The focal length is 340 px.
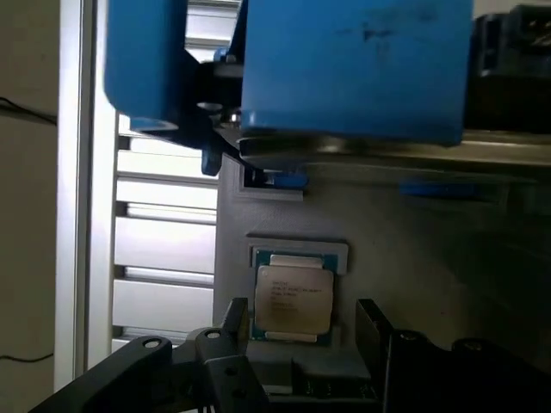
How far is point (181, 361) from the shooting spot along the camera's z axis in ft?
0.322

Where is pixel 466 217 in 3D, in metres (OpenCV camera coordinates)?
(0.107, 0.004, 0.189)

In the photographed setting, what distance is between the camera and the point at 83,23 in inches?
7.45

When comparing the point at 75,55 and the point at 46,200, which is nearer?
the point at 75,55

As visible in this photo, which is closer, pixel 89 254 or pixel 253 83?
pixel 253 83

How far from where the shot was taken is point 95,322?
209 millimetres

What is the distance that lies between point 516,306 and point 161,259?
20.9cm

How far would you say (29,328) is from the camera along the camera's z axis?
3.541 ft

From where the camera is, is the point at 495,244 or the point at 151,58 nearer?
the point at 151,58

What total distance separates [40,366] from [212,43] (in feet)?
4.289

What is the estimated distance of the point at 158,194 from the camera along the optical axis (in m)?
0.200

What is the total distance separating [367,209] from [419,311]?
67mm

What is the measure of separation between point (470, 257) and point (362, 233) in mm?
63

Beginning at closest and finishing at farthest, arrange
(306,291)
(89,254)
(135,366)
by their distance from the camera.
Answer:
(135,366)
(306,291)
(89,254)

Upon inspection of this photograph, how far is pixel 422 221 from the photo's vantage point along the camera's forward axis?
0.190 m

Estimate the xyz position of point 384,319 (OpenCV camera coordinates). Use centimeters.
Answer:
(4.1, 4.1, 12.6)

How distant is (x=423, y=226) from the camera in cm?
19.0

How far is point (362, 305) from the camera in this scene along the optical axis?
139 mm

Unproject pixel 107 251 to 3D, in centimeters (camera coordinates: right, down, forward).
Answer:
(-10.2, 2.5, 20.4)

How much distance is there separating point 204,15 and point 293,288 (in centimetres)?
15.9

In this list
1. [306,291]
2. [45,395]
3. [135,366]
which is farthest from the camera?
[45,395]

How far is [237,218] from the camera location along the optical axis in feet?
0.629
